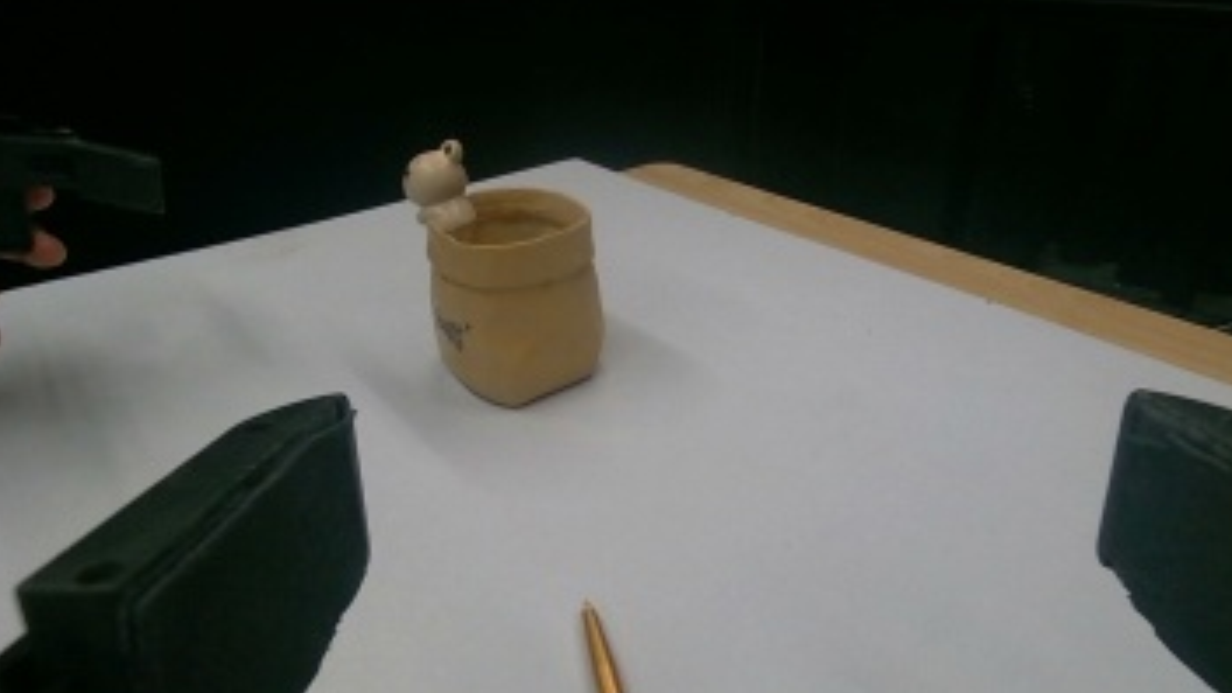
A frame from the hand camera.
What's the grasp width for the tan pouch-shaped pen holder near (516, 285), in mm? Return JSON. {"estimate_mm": 69}
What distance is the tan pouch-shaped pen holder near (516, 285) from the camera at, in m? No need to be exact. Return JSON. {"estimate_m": 0.31}
